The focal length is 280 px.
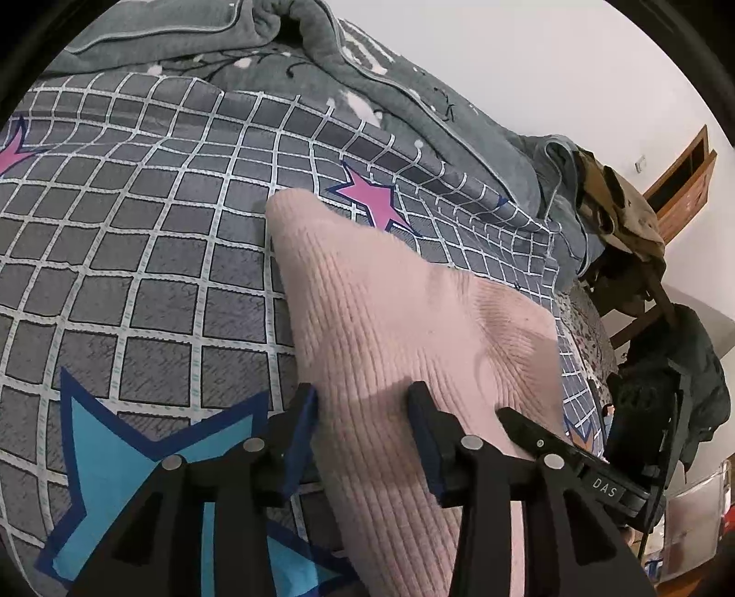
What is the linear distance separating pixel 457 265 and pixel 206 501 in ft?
1.106

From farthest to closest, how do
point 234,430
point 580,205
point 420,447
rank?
point 580,205, point 234,430, point 420,447

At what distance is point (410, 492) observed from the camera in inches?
3.68

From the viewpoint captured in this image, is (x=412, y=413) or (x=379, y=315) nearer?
(x=412, y=413)

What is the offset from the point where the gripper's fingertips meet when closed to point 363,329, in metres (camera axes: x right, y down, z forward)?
(0.000, -0.029, 0.004)

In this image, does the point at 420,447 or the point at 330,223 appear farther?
the point at 330,223

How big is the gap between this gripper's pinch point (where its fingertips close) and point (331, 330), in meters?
0.033

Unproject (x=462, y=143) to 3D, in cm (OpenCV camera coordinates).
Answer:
(15.3, -27.2, 35.7)

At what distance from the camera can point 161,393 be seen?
0.103 meters

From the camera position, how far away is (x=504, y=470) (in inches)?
2.46

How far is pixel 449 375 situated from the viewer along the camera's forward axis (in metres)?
0.136

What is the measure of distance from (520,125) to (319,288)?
0.897 metres

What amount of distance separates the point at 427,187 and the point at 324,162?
167 millimetres

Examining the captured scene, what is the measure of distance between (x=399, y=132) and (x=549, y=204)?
1.241ft

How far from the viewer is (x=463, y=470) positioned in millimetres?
71

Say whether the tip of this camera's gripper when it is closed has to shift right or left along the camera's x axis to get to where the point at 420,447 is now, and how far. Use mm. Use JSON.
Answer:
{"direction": "right", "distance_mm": 21}

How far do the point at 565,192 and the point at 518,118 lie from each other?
0.345 meters

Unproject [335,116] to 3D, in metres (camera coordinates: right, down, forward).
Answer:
(-0.033, -0.234, 0.264)

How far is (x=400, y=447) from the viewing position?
10.5cm

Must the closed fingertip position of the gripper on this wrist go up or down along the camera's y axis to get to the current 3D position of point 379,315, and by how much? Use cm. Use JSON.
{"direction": "up", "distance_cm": 3.6}

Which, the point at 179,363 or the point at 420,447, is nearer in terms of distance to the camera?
the point at 420,447

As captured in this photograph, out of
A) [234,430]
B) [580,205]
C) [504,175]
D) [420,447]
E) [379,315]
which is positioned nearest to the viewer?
[420,447]

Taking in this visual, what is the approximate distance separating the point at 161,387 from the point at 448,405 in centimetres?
13.5

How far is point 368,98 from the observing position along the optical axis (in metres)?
0.292

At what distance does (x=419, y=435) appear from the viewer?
0.313 feet

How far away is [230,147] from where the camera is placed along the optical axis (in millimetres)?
231

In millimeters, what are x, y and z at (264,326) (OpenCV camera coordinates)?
(-57, 5, 155)
